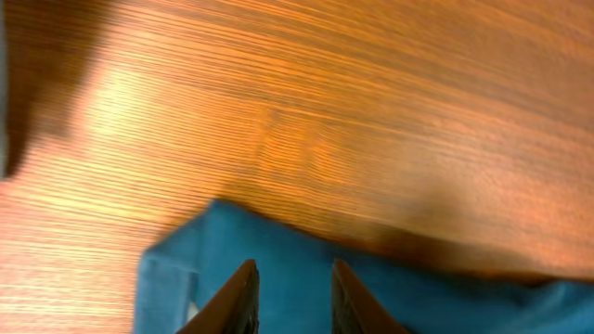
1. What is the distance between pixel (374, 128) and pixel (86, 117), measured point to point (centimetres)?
19.7 cm
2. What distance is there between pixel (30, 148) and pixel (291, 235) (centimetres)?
17.8 cm
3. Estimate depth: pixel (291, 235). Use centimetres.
21.9 cm
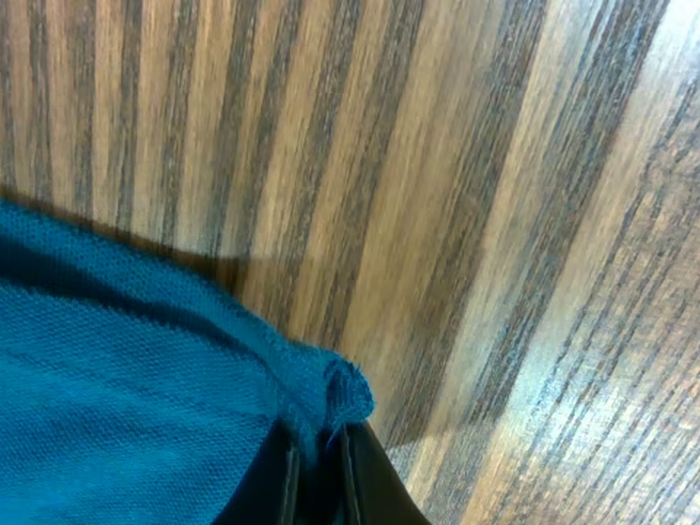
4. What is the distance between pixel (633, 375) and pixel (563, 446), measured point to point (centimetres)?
2.0 cm
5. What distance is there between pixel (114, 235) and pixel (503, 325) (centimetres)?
7.3 cm
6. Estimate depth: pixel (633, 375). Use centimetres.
8.9 cm
